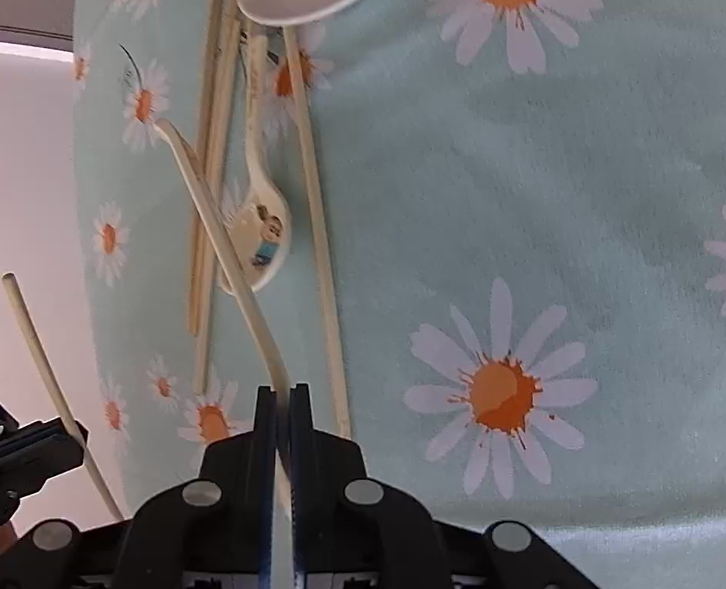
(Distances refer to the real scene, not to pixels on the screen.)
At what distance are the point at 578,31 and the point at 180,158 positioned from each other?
0.438ft

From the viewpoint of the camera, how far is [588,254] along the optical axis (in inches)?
4.96

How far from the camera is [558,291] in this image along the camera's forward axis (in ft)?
0.435

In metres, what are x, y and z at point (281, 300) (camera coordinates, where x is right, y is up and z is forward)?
(-0.035, -0.002, 0.200)

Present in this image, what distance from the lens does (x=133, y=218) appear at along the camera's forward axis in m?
0.277

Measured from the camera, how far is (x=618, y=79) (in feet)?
0.372

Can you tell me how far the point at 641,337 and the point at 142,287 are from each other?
0.873 ft

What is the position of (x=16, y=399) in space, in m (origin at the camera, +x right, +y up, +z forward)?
(-0.974, -0.314, 1.072)

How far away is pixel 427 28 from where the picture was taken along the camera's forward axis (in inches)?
5.83

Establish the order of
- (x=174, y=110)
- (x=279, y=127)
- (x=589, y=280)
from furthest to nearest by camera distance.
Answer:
(x=174, y=110) > (x=279, y=127) > (x=589, y=280)

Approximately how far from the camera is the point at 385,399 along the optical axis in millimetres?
171

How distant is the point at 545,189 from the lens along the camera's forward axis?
132 millimetres

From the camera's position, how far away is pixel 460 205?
0.490 ft

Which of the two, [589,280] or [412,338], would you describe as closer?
[589,280]

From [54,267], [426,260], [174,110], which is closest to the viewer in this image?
[426,260]

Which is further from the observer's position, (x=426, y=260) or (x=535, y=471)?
(x=426, y=260)

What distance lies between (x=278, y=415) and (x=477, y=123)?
10.6 centimetres

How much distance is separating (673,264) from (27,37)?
1.786 meters

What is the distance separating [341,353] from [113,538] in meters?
0.122

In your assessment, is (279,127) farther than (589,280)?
Yes

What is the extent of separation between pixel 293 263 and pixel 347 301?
0.032 metres

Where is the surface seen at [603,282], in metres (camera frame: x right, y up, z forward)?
(0.069, 0.003, 0.124)

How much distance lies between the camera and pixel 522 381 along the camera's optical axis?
141mm
